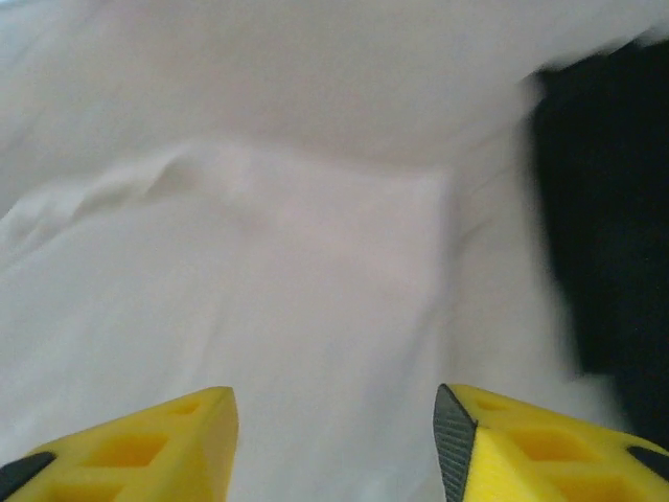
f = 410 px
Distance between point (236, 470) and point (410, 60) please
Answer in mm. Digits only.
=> 266
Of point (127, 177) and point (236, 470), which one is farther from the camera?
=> point (127, 177)
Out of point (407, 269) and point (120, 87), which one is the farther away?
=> point (120, 87)
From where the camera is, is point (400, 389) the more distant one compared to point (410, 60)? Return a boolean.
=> False
